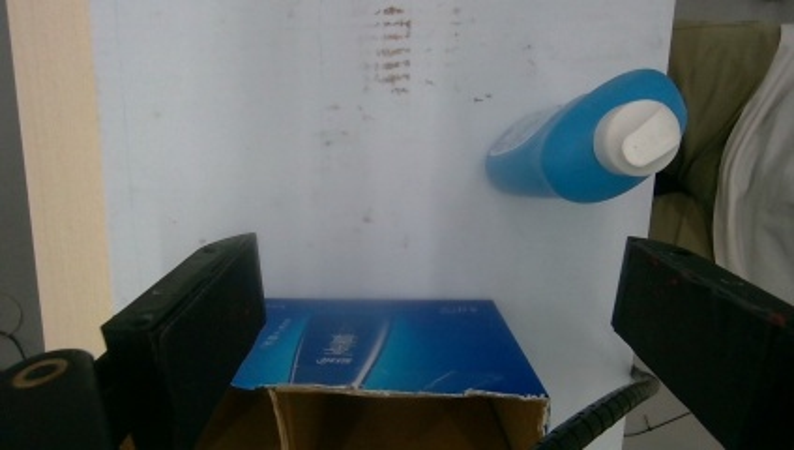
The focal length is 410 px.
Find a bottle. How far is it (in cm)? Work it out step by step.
Location: (577, 154)
Endpoints: (569, 102), (612, 197)
Size in pixels = sqrt((612 - 569)^2 + (197 - 102)^2) = 104 px
Real size ≈ 5.3 cm
Distance from the camera = focal length * real size / size in pixels = 410 * 5.3 / 104 = 20.9 cm
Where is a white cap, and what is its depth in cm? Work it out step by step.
Location: (637, 130)
Endpoints: (637, 102), (637, 175)
Size in pixels = 175 - 102 = 73 px
Real size ≈ 3.1 cm
Distance from the camera = focal length * real size / size in pixels = 410 * 3.1 / 73 = 17.4 cm
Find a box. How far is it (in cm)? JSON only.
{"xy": [371, 374], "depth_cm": 23.8}
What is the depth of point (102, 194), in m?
0.387
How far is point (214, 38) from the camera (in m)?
0.362
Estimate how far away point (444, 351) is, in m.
0.272
